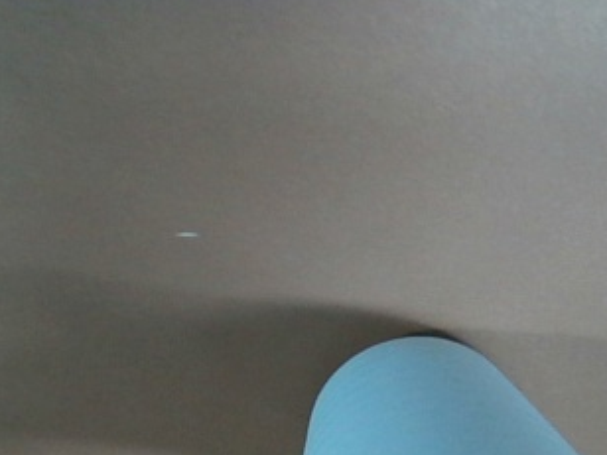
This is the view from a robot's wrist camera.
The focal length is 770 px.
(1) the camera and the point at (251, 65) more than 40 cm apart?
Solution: no
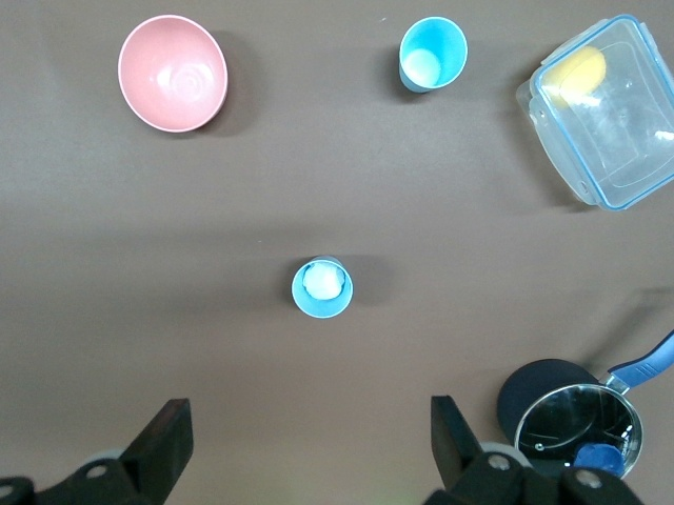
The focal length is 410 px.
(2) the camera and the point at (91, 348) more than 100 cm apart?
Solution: no
